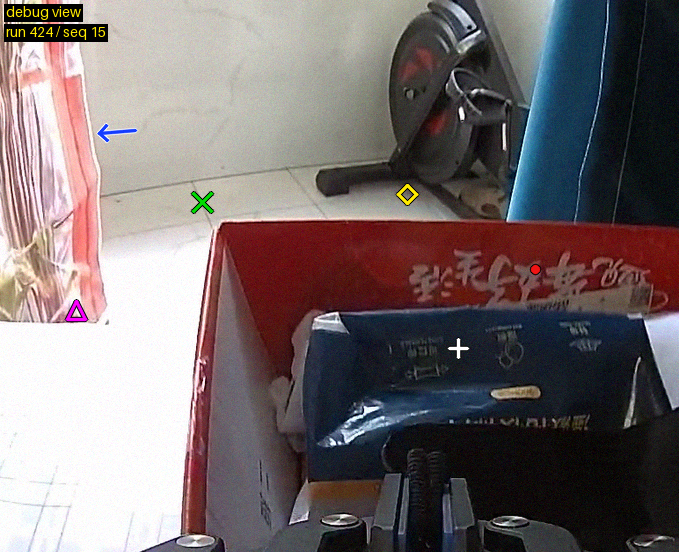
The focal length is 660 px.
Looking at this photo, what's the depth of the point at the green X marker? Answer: roughly 184.3 cm
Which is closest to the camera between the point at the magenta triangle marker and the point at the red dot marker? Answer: the point at the red dot marker
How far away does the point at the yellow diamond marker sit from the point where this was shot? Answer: roughly 189.7 cm
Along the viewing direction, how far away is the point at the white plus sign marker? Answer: roughly 23.9 cm
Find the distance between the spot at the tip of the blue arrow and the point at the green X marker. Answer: roughly 38.3 cm
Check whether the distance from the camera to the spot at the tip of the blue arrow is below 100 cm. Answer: no
